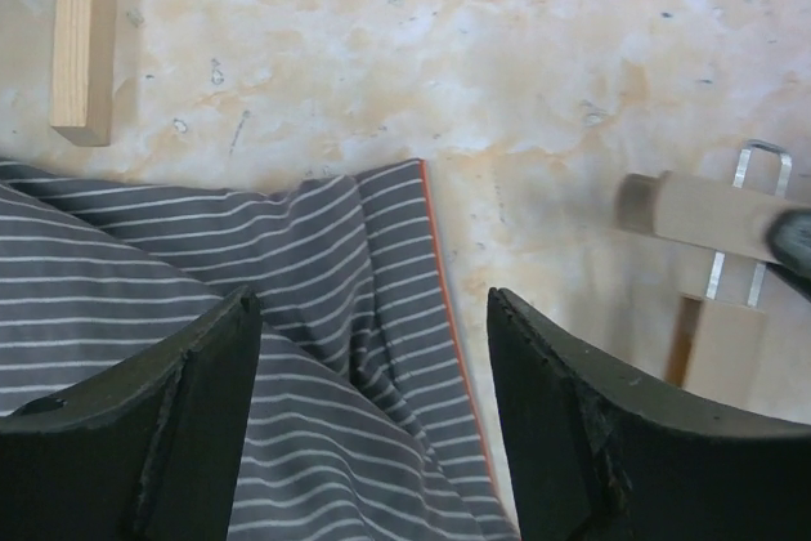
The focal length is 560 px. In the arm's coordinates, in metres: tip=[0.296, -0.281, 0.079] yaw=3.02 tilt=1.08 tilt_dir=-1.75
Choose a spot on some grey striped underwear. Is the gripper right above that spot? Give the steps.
Grey striped underwear: at (44, 271)
Spot straight below the gripper: (357, 314)
Offset right in the picture ≈ -0.098 m
Offset up in the picture ≈ 0.011 m
Picture right, in the arm's axes = (cos(yaw), sin(yaw)) = (cos(3.02), sin(3.02)) = (-0.993, 0.121)
Picture up, in the arm's axes = (-sin(yaw), cos(yaw)) = (-0.121, -0.993)
Move = offset right × picture right + offset up × picture up = -0.098 × (-0.993, 0.121) + 0.011 × (-0.121, -0.993) = (0.096, -0.023) m
Goal = tip + move = (0.296, -0.281) + (0.096, -0.023) = (0.392, -0.304) m
Length of the move = √(0.096² + (-0.023)²) = 0.099 m
Lined up (within 0.02 m)? 0.099 ≥ 0.02, so no
